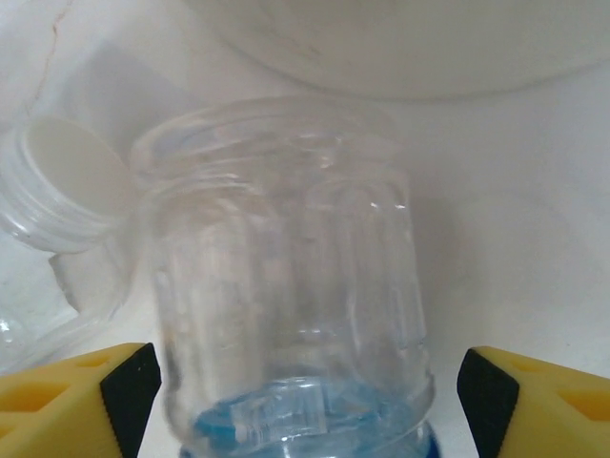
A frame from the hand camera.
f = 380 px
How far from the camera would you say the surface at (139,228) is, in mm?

roughly 140mm

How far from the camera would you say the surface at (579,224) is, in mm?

roughly 105mm

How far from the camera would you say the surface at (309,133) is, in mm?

roughly 123mm

